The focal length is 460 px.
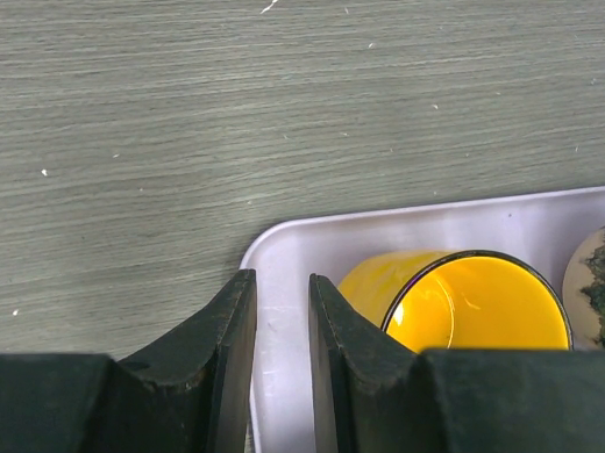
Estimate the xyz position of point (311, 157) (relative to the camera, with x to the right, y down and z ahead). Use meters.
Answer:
(0.005, -0.039, 0.261)

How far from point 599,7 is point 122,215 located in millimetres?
335

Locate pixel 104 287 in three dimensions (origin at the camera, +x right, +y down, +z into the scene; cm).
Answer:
(-10.3, 3.2, 23.3)

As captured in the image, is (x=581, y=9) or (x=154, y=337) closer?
(x=154, y=337)

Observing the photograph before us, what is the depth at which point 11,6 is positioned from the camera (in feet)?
0.746

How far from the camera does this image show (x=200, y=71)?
0.249 m

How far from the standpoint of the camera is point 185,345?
84 mm

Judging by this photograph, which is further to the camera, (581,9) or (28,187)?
(581,9)

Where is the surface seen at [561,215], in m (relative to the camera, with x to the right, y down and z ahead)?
(0.165, -0.007, 0.295)

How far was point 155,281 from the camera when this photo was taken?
9.41 inches

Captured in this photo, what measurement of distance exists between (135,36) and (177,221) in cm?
10.2

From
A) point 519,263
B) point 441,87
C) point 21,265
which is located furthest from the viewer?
point 441,87

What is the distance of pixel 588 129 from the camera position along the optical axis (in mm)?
305

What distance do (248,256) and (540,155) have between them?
0.656 feet

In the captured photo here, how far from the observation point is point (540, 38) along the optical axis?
0.983 feet

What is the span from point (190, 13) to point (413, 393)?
0.841 feet

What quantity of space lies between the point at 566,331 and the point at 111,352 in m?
0.215

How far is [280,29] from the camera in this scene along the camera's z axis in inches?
10.23

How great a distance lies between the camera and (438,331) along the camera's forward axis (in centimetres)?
26.1

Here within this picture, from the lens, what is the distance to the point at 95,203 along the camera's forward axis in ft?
0.766

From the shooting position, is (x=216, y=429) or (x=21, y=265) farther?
(x=21, y=265)

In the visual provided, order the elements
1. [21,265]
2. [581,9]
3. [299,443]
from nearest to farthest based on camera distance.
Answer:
[21,265], [299,443], [581,9]

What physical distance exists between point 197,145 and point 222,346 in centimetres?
18.1
